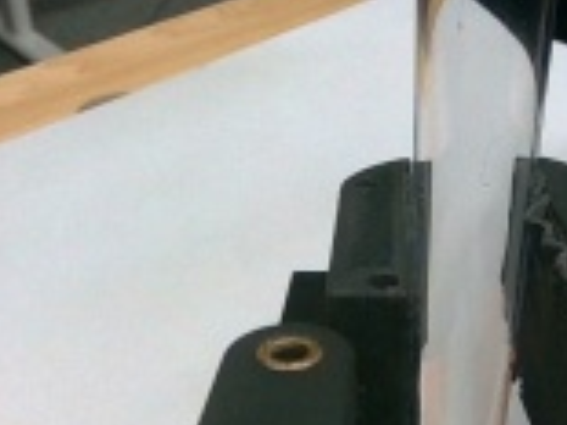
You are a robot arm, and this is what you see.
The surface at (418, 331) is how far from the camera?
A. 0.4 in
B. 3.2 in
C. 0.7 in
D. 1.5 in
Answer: B
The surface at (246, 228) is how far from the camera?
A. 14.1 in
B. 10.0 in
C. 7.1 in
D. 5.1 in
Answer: A
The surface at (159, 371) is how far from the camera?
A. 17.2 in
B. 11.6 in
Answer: B
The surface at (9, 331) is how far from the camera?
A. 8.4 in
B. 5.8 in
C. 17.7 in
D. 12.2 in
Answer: D
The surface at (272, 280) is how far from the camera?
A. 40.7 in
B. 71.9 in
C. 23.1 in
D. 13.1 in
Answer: D
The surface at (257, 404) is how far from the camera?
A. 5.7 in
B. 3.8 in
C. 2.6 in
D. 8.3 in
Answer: C
